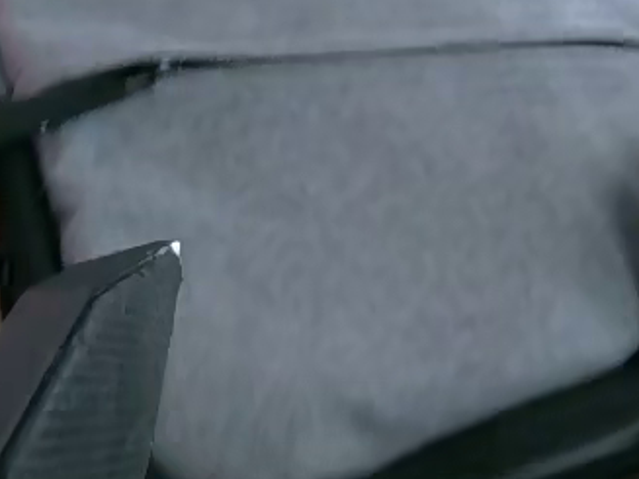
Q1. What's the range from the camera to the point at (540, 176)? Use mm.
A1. 173 mm

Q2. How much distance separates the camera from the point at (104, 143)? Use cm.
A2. 12.3 cm

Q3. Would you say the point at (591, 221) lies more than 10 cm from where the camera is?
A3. Yep

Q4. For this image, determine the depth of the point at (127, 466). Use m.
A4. 0.080 m

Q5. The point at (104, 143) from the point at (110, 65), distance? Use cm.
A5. 1.6 cm

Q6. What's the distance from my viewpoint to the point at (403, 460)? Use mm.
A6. 139 mm

